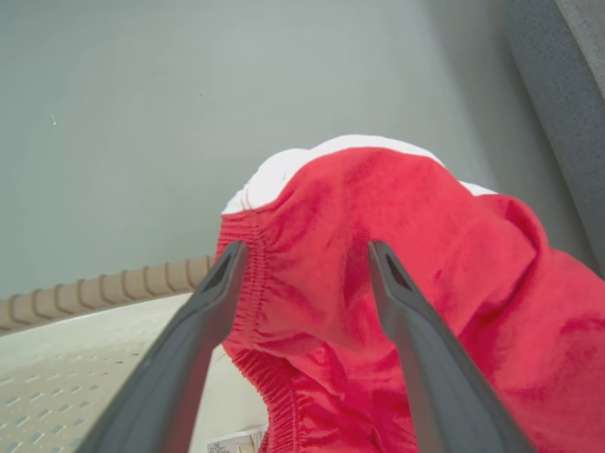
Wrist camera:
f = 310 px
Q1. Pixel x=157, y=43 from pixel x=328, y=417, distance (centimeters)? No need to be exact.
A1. 30

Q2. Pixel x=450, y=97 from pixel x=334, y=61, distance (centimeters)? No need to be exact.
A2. 12

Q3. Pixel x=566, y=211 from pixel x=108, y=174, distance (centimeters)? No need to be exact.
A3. 43

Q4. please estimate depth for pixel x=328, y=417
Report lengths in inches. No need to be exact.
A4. 5

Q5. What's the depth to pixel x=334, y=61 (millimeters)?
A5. 287

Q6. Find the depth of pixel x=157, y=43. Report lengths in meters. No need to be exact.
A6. 0.26

